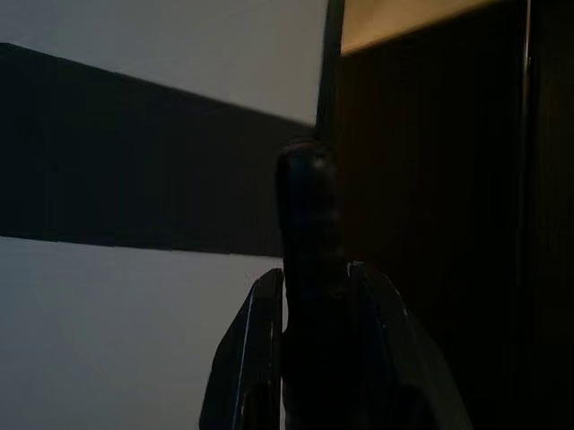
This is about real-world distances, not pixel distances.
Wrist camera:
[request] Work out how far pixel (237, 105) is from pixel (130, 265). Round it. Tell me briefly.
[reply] Around 0.26 m.
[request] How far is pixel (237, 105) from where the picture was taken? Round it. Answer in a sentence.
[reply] That's 0.52 m.
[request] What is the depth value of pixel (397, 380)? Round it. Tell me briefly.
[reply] 0.07 m or so.
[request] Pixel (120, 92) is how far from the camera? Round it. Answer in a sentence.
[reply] That's 0.44 m.
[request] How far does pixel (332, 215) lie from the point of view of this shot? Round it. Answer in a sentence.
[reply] I'd estimate 0.09 m.
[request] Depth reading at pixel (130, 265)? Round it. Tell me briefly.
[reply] Somewhere near 0.45 m.
